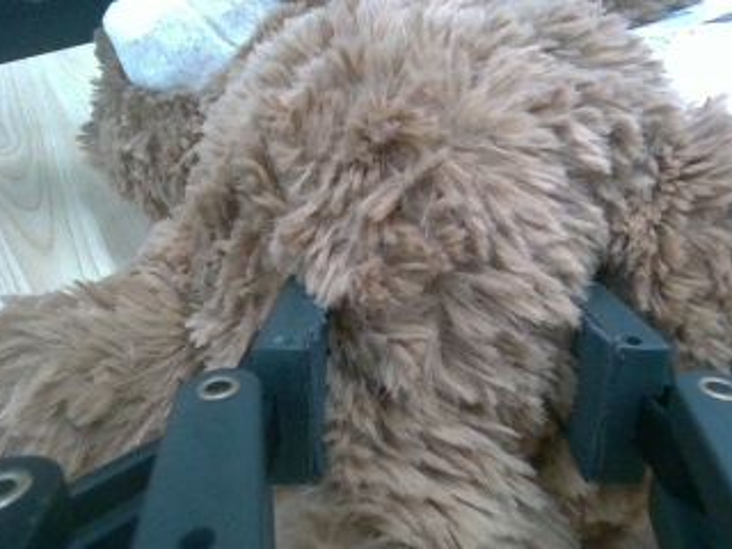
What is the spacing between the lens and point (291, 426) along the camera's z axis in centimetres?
7.2

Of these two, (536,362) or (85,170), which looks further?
(85,170)

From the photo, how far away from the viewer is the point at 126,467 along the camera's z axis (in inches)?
2.51

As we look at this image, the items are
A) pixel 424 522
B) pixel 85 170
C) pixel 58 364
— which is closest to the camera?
pixel 424 522

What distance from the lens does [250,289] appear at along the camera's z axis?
91 mm

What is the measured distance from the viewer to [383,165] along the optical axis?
80 mm

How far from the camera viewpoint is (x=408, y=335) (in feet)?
0.253

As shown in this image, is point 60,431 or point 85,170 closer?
point 60,431

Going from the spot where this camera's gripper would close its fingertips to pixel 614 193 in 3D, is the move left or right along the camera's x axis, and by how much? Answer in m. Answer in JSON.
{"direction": "right", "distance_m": 0.026}

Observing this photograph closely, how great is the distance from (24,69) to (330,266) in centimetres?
46.1

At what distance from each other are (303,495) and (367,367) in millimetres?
23

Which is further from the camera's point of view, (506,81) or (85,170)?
(85,170)

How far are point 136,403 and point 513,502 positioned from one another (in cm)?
6.9

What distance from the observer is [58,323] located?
99 mm

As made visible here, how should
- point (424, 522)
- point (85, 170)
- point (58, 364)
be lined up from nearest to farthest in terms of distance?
1. point (424, 522)
2. point (58, 364)
3. point (85, 170)

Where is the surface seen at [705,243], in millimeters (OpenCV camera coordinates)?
(56, -5, 79)

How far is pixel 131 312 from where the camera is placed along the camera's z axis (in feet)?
0.329

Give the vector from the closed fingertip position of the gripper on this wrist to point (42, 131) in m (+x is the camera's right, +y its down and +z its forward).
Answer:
(-0.222, -0.098, 0.216)

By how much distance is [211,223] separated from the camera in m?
0.098

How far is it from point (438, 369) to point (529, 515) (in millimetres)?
27

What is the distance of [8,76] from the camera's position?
0.406 meters

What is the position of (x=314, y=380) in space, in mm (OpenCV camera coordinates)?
(-7, 15, 72)

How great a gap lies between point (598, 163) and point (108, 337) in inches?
3.68

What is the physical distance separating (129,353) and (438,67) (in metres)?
0.077

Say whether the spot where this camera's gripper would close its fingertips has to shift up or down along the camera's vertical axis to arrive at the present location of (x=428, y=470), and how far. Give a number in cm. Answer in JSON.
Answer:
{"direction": "down", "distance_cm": 2.4}

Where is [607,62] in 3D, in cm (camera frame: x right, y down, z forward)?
(4.3, -3.7, 8.5)

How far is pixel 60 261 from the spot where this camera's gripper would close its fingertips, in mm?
191
